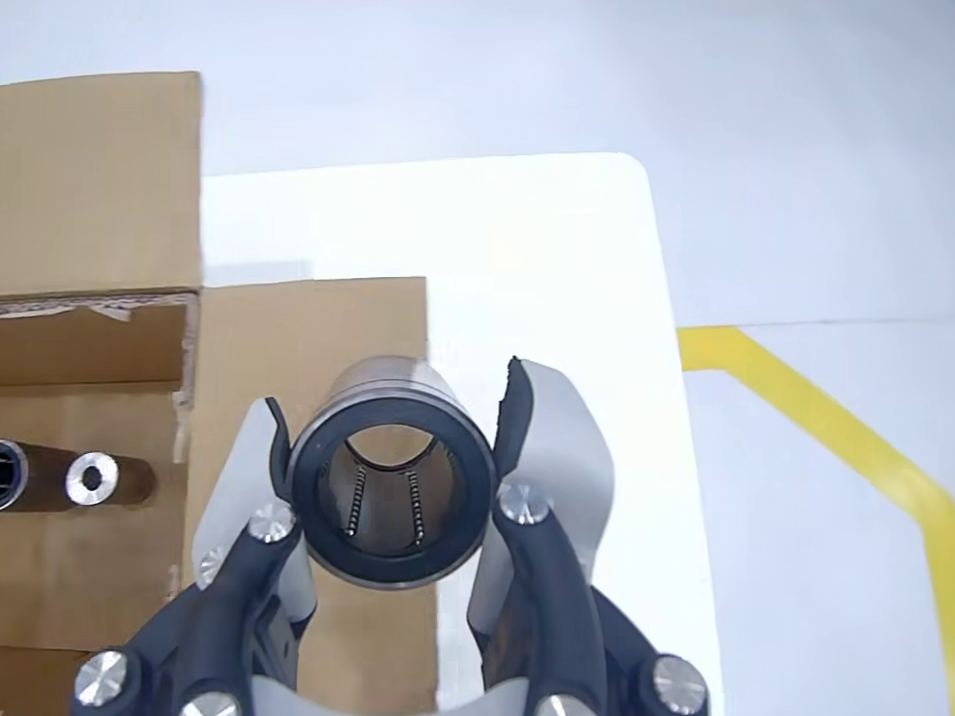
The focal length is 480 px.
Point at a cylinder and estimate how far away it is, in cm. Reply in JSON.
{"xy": [406, 507], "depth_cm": 12.2}
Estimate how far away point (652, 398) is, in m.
0.38
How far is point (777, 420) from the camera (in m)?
0.95
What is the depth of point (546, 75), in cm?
121.1
